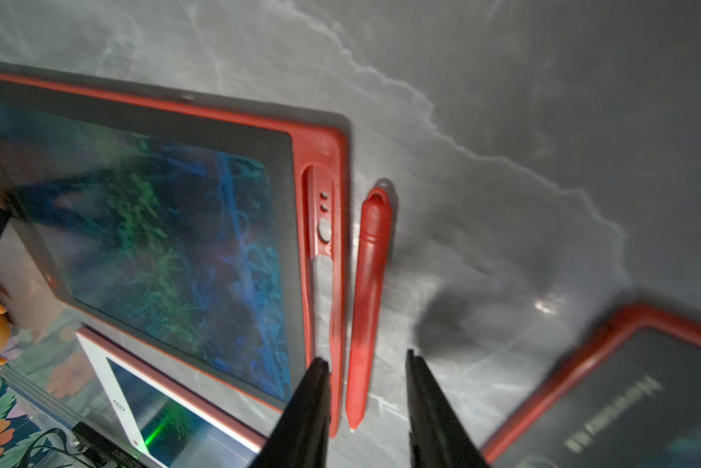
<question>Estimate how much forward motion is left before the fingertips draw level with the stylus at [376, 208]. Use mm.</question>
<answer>8</answer>
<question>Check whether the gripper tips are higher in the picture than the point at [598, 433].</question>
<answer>yes</answer>
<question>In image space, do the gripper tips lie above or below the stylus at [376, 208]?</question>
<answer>below</answer>
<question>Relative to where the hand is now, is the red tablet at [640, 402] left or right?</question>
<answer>right</answer>
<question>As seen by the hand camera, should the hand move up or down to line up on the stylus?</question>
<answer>up</answer>
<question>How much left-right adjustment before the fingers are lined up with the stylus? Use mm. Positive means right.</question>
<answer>+6</answer>
